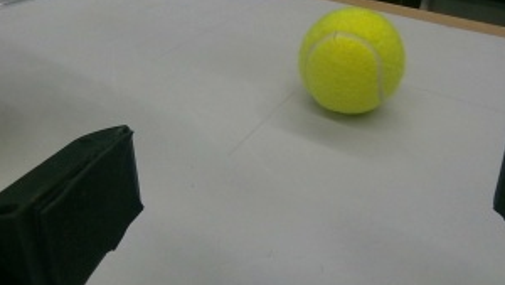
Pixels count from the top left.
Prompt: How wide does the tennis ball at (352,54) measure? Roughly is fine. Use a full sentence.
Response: Edge to edge, the tennis ball at (352,54) spans 6 centimeters.

